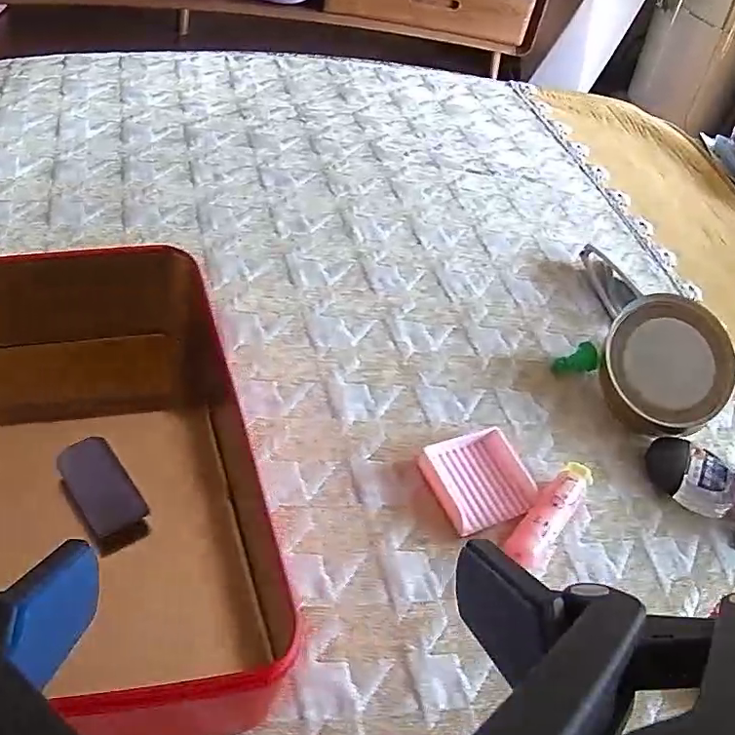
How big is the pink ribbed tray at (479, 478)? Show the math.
Physical size ≈ 4.4 cm
Edges: (453, 438), (504, 521)
Apparent size = √((504 - 453)² + (521 - 438)²) = 97 px
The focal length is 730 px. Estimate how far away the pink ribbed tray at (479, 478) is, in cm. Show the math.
Depth = focal length × physical size / apparent size = 730 × 4.4 / 97 = 33.1 cm
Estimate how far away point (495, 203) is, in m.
0.479
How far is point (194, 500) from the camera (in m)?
0.288
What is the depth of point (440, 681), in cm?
25.3
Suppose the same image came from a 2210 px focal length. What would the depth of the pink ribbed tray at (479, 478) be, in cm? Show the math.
Depth = focal length × physical size / apparent size = 2210 × 4.4 / 97 = 100.2 cm
